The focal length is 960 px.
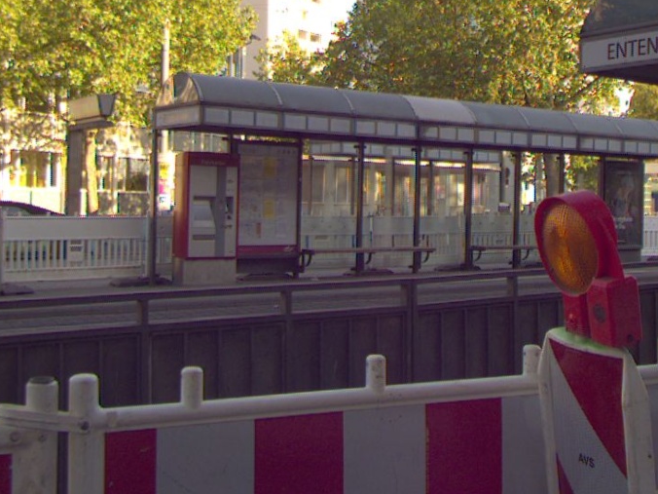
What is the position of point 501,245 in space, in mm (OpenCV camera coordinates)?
(3560, -50, 19519)

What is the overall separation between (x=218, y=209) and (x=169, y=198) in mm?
750

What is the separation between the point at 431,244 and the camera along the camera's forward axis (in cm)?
1851

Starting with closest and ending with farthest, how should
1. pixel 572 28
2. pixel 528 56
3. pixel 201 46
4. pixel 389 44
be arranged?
pixel 572 28
pixel 201 46
pixel 528 56
pixel 389 44

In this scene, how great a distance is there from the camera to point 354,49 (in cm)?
5276

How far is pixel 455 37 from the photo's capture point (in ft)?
165

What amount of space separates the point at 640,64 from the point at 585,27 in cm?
94

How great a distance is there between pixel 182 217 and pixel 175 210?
21 cm

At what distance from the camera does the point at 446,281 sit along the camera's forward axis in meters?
15.4

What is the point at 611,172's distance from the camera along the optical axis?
20875 millimetres

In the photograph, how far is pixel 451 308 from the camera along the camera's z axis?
12675 millimetres

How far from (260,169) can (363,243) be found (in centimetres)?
226

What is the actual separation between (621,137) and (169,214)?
9256 mm

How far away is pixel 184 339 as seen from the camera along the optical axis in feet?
32.2

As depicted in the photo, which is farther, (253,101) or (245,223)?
(245,223)

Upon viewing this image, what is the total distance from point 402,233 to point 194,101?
19.4 ft

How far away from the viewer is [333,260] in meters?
17.0

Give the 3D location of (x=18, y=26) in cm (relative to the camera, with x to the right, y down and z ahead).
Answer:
(-1098, -755, 3415)

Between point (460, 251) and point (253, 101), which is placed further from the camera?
point (460, 251)

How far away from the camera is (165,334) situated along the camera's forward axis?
33.4 ft

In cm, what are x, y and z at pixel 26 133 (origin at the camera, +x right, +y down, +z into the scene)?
(-1523, -555, 4883)

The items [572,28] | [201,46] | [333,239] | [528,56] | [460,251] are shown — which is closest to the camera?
[572,28]

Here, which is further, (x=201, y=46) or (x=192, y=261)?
(x=201, y=46)
